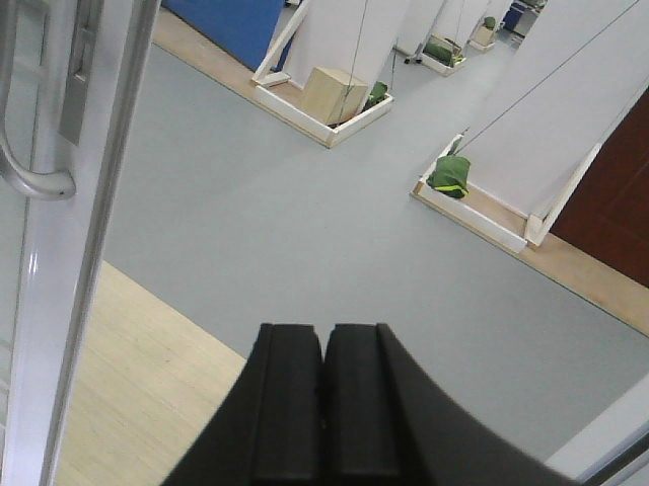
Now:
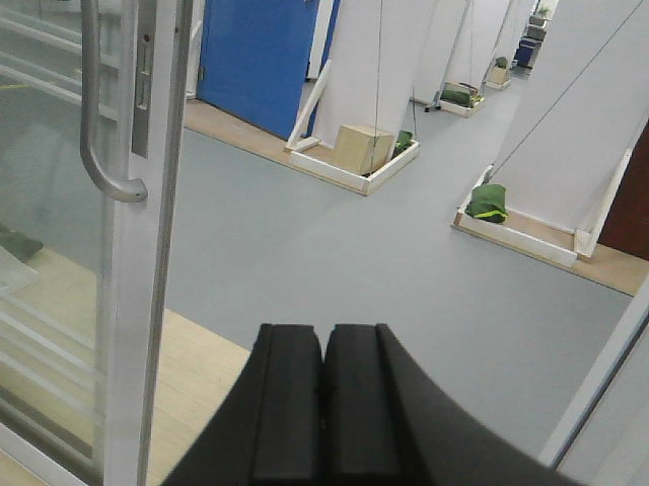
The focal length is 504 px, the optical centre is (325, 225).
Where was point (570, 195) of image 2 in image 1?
[532, 180]
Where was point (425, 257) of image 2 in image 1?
[378, 225]
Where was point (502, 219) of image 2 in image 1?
[461, 195]
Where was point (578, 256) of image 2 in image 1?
[527, 244]
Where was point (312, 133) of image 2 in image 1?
[283, 68]
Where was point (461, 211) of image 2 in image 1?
[423, 180]
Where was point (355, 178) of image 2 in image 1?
[321, 127]
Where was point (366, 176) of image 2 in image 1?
[333, 127]
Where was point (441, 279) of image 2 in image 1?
[391, 252]
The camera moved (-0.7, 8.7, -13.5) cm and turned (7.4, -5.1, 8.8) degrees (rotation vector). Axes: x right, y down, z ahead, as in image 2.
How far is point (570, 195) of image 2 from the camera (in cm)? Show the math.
Match in image 1: (532, 180)
Lens distortion: small
With the camera's turn undone = (532, 180) rotated by (-7.4, 5.1, -8.8) degrees = (580, 209)
Parallax in y = 209 - 195 = 14 px
Pixels from centre = 209 - 225 = -16 px
Depth = (focal length * move down - pixels from centre * move ahead) / parallax = (504 * 8.7 - (-16) * (-13.5)) / 14 = (4384.8 - 216) / 14 = 4168.8 / 14 = 297.8 cm
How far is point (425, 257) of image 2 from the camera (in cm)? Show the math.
Match in image 1: (378, 225)
Lens distortion: small
With the camera's turn undone = (378, 225) rotated by (-7.4, 5.1, -8.8) degrees = (429, 279)
Parallax in y = 279 - 257 = 22 px
Pixels from centre = 279 - 225 = 54 px
Depth = (focal length * move down - pixels from centre * move ahead) / parallax = (504 * 8.7 - 54 * (-13.5)) / 22 = (4384.8 - (-729)) / 22 = 5113.8 / 22 = 232.4 cm
